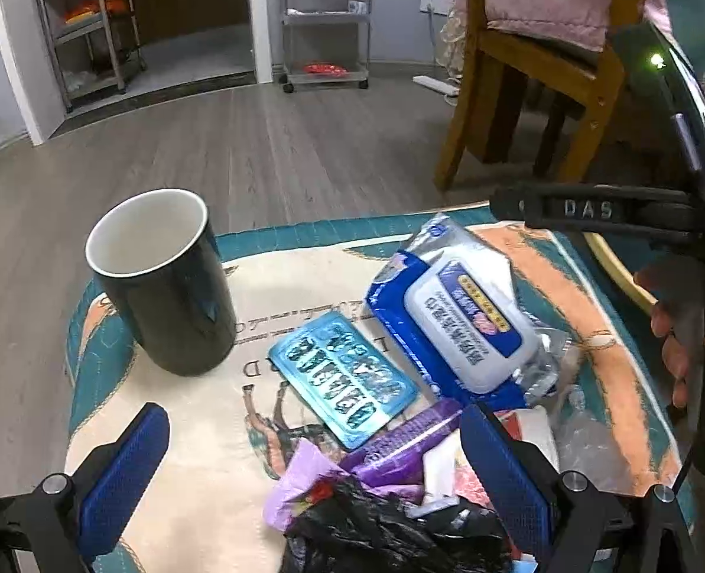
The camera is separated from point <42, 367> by 46.4 cm.
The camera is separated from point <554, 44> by 43.8 cm.
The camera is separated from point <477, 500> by 16.4 cm.
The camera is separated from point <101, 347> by 25.1 cm.
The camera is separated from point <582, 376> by 26.5 cm.
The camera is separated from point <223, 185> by 82.3 cm.
